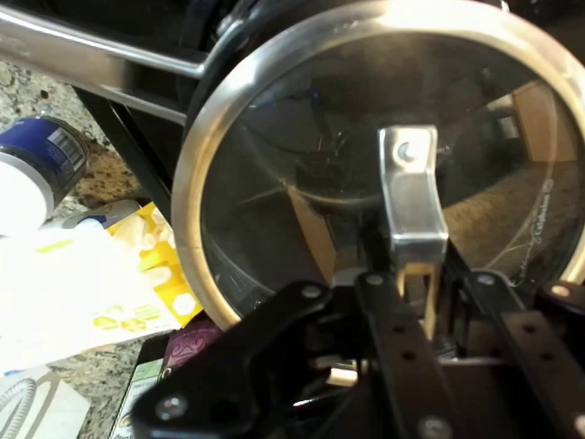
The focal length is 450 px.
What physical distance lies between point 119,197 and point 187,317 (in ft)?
0.422

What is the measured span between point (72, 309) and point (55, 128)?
16.6 cm

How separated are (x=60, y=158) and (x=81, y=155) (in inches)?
1.14

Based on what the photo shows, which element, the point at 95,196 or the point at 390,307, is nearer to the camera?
the point at 390,307

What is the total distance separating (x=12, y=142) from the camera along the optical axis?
34.0cm

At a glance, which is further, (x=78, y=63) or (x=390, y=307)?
(x=78, y=63)

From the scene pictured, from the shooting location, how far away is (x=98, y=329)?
0.445m

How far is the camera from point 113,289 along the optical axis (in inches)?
16.27

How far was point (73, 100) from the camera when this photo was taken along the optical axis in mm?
378

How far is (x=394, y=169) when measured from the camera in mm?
156

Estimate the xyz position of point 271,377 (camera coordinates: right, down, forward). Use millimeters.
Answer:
(-5, 36, 101)

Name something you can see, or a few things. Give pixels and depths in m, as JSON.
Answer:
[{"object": "lid", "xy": [397, 158], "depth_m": 0.155}]

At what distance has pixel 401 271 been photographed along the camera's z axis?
14.3 centimetres

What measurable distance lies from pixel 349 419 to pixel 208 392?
1.08 inches

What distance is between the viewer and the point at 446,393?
0.075 meters

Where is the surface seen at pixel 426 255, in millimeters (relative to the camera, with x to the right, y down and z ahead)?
(43, 12, 140)

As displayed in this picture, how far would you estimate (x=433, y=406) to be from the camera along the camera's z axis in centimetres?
7.2

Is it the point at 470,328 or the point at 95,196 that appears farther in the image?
the point at 95,196
